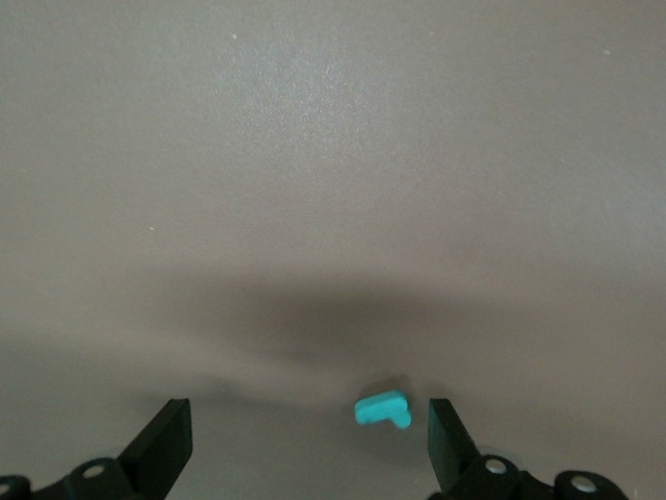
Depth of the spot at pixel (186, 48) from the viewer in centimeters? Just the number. 17.3
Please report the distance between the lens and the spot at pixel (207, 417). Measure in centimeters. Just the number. 19.7
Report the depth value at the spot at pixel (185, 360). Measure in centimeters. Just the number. 19.2
